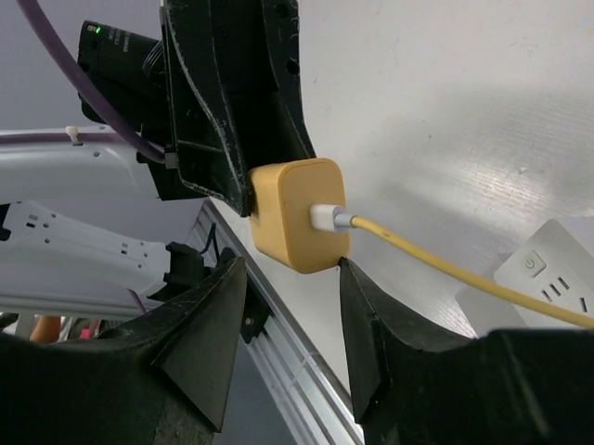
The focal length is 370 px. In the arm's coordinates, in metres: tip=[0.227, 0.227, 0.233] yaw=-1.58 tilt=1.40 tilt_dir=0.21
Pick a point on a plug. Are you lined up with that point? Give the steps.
Plug: pixel (295, 215)
Where the gripper would land if lowered straight down: (291, 265)
Offset right in the image ≈ 0.020 m
Offset up in the image ≈ 0.012 m
Image right, in the arm's axes = (cos(yaw), sin(yaw)) = (cos(-1.58), sin(-1.58)) = (-0.009, -1.000)
Image up, in the arm's axes = (-sin(yaw), cos(yaw)) = (1.000, -0.009)
Move = offset right * image right + offset up * image up = 0.020 * (-0.009, -1.000) + 0.012 * (1.000, -0.009) = (0.012, -0.020) m
Target = tip + move = (0.227, 0.227) + (0.012, -0.020) = (0.239, 0.207) m
Distance to move = sqrt(0.012^2 + (-0.020)^2) = 0.023 m
Lined up (within 0.02 m)? 0.023 >= 0.02, so no
